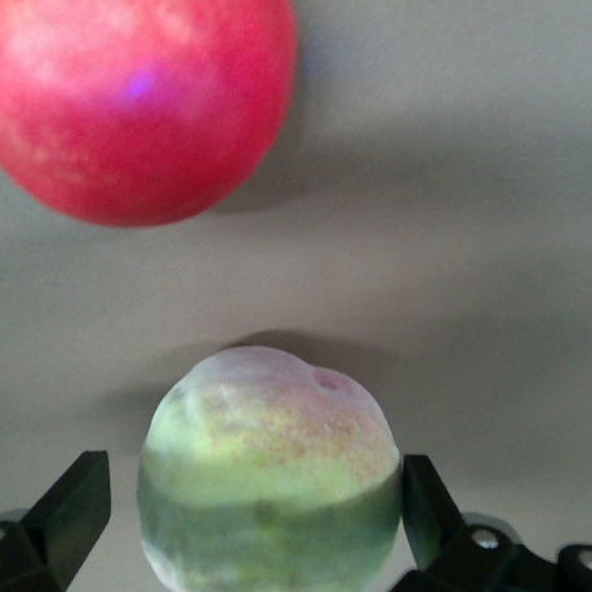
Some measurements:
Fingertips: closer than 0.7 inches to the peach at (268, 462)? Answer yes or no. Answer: no
